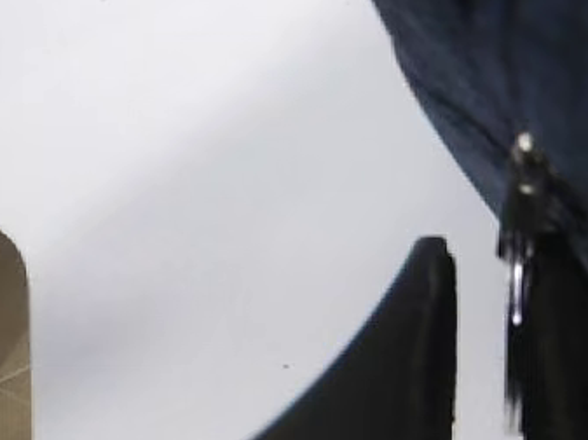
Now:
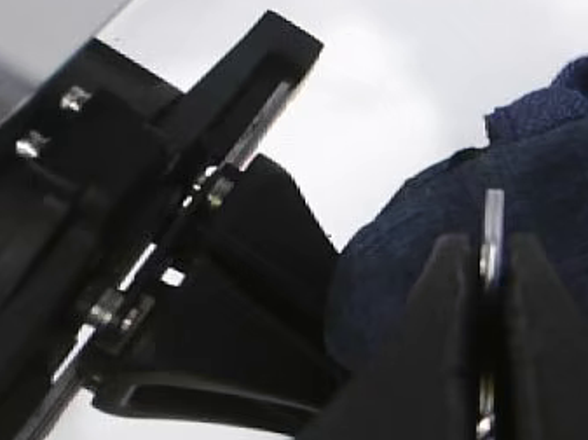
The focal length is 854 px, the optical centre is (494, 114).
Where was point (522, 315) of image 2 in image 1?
on the gripper
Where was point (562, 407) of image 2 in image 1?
on the gripper
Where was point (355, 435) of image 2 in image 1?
on the gripper
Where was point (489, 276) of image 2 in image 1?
on the gripper
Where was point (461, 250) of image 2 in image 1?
on the gripper
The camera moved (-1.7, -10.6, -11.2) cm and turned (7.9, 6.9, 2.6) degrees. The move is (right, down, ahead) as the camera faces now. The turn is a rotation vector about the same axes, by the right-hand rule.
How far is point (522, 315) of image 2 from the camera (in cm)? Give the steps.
Match in image 1: it moves with the camera, so can't triangulate
Depth by eye: about 9.4 cm
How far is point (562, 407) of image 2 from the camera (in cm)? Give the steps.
Match in image 1: it moves with the camera, so can't triangulate
Depth by eye: about 7.7 cm
